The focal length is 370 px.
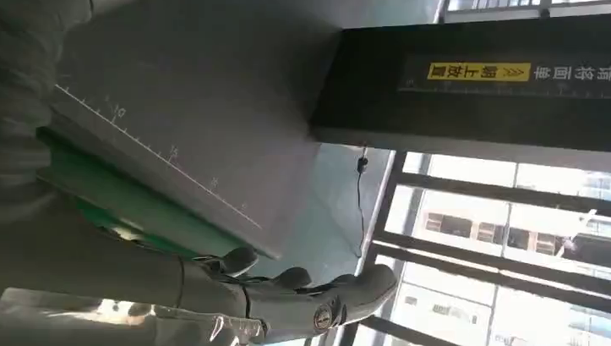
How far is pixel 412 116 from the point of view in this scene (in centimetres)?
35.7

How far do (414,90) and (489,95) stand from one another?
0.07 m

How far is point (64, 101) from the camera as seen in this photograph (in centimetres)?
17.9

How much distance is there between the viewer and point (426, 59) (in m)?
0.38

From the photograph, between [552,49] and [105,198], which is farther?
[552,49]

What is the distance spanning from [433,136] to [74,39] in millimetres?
284

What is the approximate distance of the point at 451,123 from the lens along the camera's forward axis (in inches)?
13.30

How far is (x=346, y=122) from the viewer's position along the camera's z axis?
385 millimetres

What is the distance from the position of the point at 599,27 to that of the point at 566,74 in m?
0.05

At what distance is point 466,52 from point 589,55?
0.321 ft

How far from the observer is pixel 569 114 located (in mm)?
300

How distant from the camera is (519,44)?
0.34 meters

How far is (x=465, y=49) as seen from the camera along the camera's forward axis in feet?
1.20

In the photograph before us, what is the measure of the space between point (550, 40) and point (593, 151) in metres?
0.12

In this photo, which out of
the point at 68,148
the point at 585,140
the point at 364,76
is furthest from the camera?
the point at 364,76

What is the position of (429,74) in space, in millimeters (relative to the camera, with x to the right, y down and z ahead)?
(124, -98, 368)

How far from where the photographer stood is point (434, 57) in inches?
14.76

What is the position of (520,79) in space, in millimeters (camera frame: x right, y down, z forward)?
(192, -83, 329)

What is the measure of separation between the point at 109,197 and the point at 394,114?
0.26 metres

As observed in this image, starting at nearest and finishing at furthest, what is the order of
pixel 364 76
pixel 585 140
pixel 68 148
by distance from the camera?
pixel 68 148
pixel 585 140
pixel 364 76

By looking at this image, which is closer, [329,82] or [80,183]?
[80,183]

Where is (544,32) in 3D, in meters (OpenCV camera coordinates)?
(0.219, -0.129, 0.339)

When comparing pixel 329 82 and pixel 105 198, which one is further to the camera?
pixel 329 82
